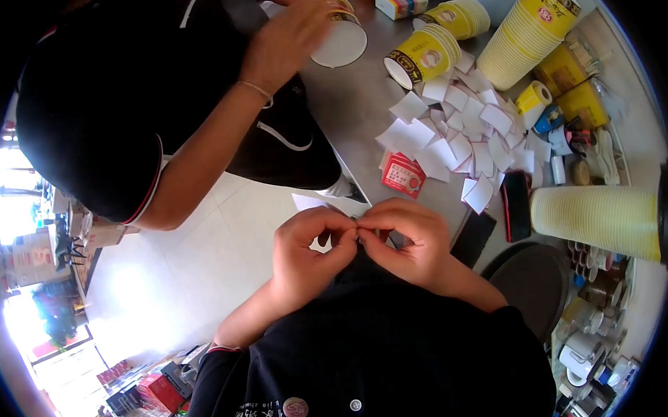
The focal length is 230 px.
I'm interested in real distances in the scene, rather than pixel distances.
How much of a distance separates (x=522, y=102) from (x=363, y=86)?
1.345ft

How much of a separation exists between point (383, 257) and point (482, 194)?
349 mm

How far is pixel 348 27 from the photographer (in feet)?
0.763

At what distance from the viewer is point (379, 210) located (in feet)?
0.718

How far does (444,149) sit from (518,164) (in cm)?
21.0

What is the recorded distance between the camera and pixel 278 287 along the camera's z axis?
0.214 meters

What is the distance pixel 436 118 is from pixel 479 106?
134mm

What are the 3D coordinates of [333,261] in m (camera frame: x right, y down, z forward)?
(-0.001, 0.049, 0.205)

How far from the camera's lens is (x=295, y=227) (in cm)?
20.3

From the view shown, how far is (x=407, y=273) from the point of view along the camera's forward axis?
0.210 m

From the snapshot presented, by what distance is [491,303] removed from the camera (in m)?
0.227

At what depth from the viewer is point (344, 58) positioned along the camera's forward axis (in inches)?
11.25

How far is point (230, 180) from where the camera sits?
155.8 centimetres

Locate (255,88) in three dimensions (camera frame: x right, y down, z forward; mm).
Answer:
(-99, -151, 241)

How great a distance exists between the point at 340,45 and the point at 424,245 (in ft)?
0.946

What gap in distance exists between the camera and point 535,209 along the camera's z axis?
0.390 meters

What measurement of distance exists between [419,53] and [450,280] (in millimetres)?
404

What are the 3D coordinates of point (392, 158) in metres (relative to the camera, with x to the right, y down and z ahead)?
(0.119, -0.101, 0.437)
